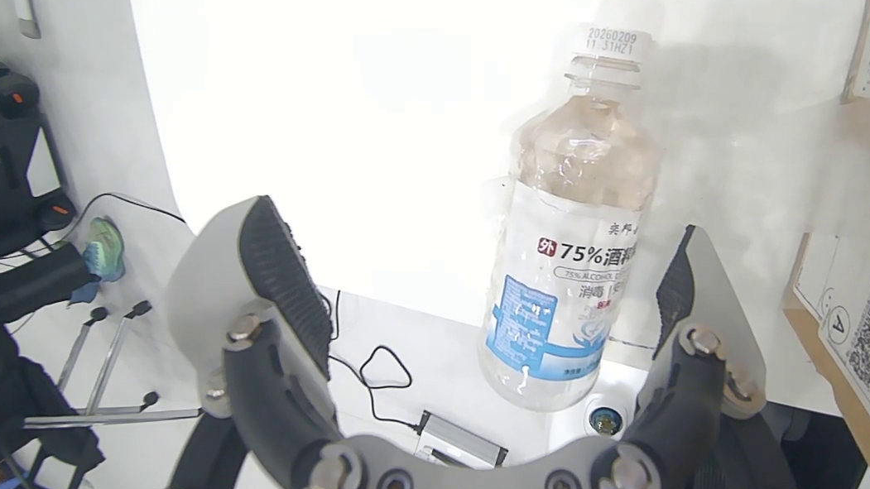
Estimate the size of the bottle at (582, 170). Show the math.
Real span: about 17.2 cm
Edge pixels: (542, 410), (606, 29)
Apparent span = sqrt((606 - 542)^2 + (410 - 29)^2) = 386 px
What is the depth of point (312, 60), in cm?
23.4
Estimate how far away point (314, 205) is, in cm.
27.7
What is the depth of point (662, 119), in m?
0.188
